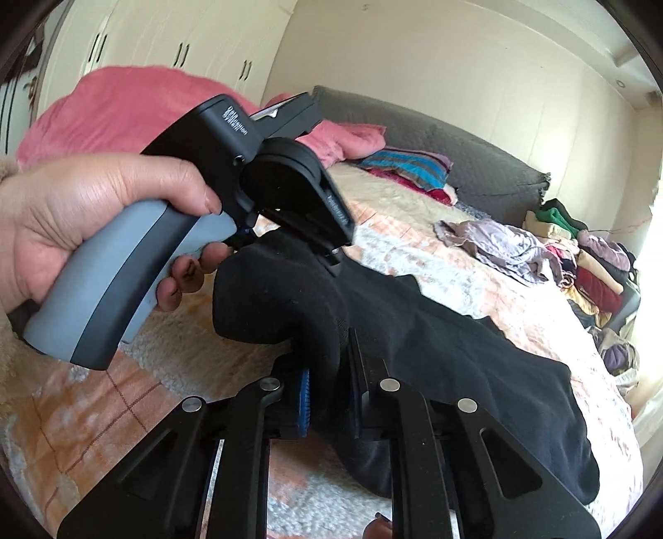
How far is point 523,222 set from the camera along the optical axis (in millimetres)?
1514

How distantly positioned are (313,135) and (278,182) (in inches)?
44.06

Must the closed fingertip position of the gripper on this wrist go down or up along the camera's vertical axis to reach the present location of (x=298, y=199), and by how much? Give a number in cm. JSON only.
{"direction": "up", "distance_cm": 7.2}

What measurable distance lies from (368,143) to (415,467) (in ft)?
5.770

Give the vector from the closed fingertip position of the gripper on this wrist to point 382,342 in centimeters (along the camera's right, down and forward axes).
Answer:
(4.0, 1.8, 6.1)

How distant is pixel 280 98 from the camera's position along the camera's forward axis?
4.139 ft

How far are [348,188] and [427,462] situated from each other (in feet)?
2.978

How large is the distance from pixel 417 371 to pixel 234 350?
0.137m

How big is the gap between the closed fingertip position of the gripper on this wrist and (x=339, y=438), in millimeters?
53

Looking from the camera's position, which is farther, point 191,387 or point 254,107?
point 254,107

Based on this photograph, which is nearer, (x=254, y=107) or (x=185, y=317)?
(x=185, y=317)

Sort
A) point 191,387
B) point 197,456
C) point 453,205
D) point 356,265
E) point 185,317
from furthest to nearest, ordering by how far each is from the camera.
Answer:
point 453,205
point 356,265
point 185,317
point 191,387
point 197,456

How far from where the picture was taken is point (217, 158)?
0.302ft

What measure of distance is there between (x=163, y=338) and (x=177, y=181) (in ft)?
0.407

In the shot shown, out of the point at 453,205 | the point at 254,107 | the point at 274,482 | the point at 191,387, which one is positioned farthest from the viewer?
the point at 453,205

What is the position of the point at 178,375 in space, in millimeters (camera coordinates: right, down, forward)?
(-98, 67, 134)

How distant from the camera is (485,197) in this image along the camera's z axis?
159.6 cm

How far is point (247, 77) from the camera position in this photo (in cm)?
191.6

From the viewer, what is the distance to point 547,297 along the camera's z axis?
575mm

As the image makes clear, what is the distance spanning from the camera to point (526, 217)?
1498mm

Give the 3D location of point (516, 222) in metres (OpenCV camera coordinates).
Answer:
(1.432, -0.376, 1.543)

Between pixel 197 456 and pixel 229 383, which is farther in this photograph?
pixel 229 383

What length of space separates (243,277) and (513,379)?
0.896 ft

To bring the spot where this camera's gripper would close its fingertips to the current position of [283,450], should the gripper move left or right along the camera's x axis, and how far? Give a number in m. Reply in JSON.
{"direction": "left", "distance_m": 0.027}

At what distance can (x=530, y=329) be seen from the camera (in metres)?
0.348

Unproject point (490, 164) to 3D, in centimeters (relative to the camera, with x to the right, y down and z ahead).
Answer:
(122.6, -81.7, 153.6)

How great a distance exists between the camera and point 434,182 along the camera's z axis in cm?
146.7
